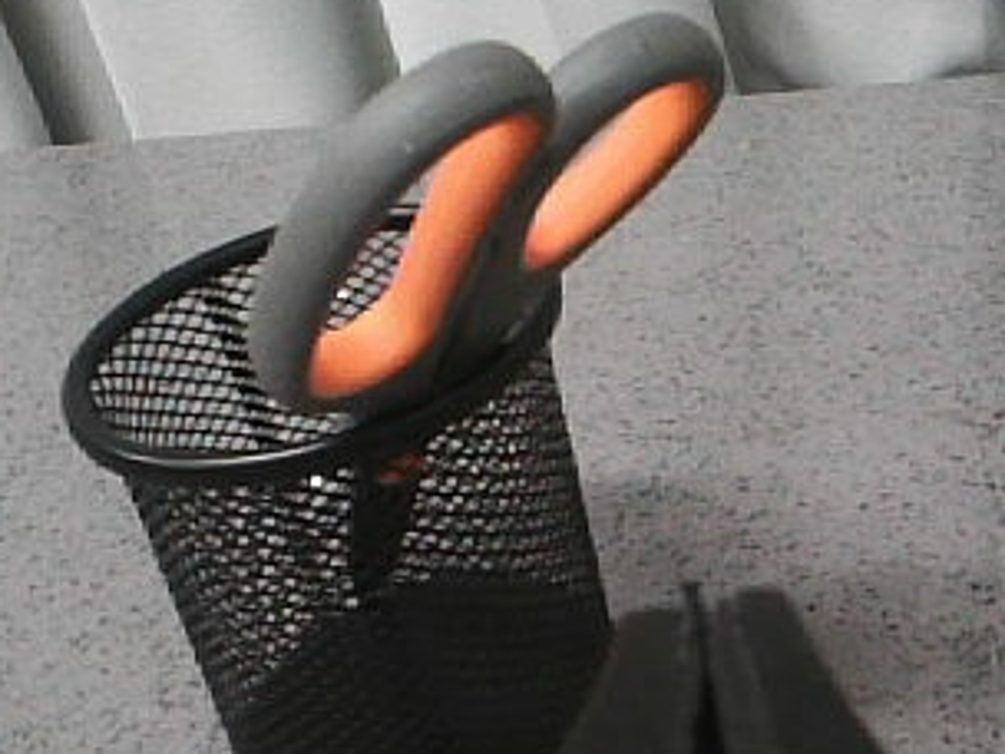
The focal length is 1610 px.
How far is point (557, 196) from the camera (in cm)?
25.6
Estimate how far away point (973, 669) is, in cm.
32.5
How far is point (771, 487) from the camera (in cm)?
38.6
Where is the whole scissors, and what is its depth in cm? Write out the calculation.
Pixel: (540, 157)
Endpoints: (273, 395), (626, 20)
Span in pixels = sqrt((626 - 273)^2 + (395 - 20)^2) = 515 px
True span: about 7.4 cm
Distance from the camera = focal length * true span / span in pixels = 1610 * 7.4 / 515 = 23.1 cm
